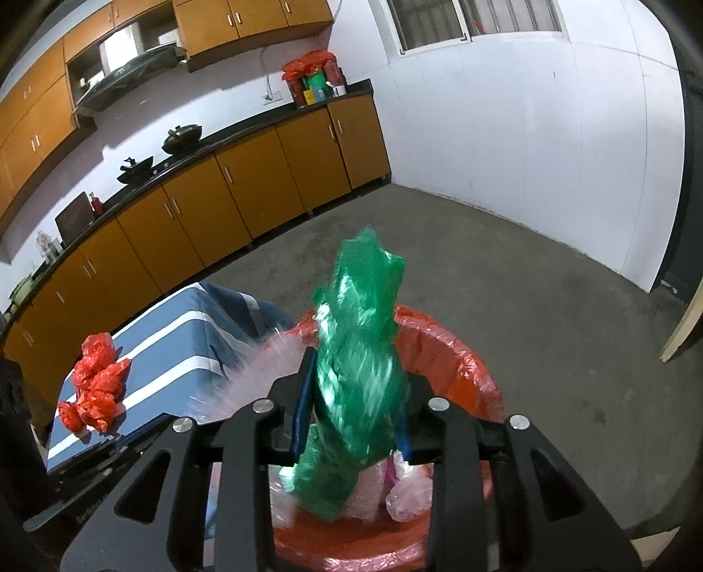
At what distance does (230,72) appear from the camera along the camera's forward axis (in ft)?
4.921

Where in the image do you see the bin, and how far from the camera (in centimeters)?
(475, 378), 22.0 centimeters

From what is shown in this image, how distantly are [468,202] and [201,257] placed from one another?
68.85 inches

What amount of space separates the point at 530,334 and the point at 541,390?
210mm

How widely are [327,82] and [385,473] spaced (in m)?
2.322

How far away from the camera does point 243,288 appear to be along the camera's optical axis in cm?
143.8

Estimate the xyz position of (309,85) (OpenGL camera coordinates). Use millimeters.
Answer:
(-329, 1589, -1703)

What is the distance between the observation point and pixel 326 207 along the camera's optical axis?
1997mm

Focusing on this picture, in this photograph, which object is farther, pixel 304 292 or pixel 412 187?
pixel 412 187

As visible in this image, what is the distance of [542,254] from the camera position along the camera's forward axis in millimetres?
1004

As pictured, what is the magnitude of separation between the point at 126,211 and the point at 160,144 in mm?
713

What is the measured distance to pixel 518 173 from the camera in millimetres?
1052

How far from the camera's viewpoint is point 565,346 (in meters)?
0.663

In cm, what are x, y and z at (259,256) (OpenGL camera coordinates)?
(-59.6, 19.5, -169.1)

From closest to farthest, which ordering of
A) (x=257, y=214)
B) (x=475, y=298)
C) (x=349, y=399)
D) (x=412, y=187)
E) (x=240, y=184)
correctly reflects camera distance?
1. (x=349, y=399)
2. (x=475, y=298)
3. (x=240, y=184)
4. (x=257, y=214)
5. (x=412, y=187)

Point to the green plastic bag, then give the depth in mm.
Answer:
(360,352), 89 mm

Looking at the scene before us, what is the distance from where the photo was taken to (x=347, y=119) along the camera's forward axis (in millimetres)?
1645

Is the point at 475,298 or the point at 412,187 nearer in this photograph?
the point at 475,298

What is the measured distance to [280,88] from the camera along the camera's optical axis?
5.783 feet
